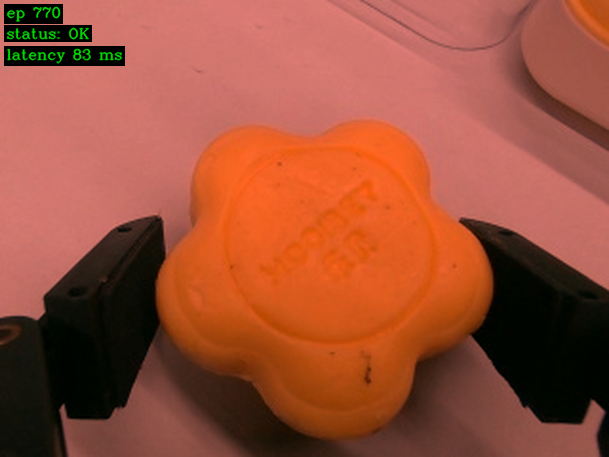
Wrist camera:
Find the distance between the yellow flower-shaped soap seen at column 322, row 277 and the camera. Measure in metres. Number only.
0.072
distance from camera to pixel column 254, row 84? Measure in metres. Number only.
0.129
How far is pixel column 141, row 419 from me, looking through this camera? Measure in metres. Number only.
0.092
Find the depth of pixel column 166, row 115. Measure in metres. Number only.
0.122
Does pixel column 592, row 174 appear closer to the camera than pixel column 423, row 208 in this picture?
no
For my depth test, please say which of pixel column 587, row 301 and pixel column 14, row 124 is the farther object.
pixel column 14, row 124
